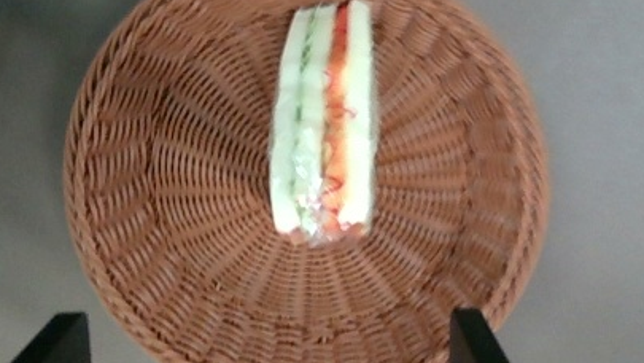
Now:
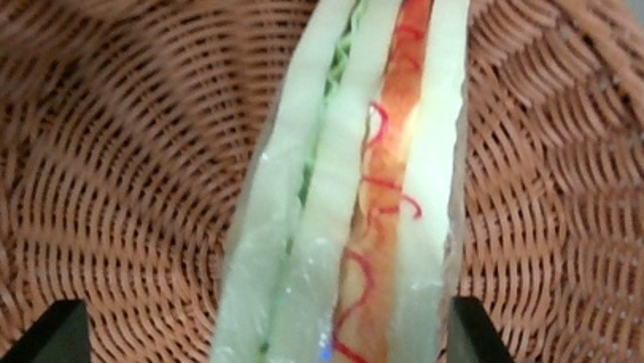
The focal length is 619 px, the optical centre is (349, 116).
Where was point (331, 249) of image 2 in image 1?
[316, 139]
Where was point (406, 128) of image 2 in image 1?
[342, 78]
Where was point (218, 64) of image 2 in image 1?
[245, 72]
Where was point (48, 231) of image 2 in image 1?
[171, 188]
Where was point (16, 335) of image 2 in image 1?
[167, 251]
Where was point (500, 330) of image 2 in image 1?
[439, 190]
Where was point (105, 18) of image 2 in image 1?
[179, 60]
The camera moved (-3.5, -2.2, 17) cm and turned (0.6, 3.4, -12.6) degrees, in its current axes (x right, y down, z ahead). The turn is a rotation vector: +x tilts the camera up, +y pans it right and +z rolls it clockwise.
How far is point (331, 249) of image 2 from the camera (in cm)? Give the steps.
Same point in image 1: (316, 139)
Lens distortion: small
With the camera's turn undone = (316, 139) rotated by (-0.6, -3.4, 12.6) degrees = (274, 134)
Shift in y = 134 − 249 = -115 px
Pixels from centre = 134 − 116 = 18 px
Depth = (focal length × move down − pixels from centre × move ahead) / shift = (619 × (-2.2) − 18 × 17) / (-115) = (-1361.8 − 306) / (-115) = -1667.8 / (-115) = 14.5 cm
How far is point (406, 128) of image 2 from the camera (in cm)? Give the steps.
Same point in image 1: (342, 78)
Lens distortion: small
With the camera's turn undone = (342, 78) rotated by (-0.6, -3.4, 12.6) degrees = (313, 80)
Shift in x = 313 − 406 = -93 px
Pixels from centre = 313 − 349 = -36 px
Depth = (focal length × move right − pixels from centre × move ahead) / shift = (619 × (-3.5) − (-36) × 17) / (-93) = (-2166.5 − (-612)) / (-93) = -1554.5 / (-93) = 16.7 cm
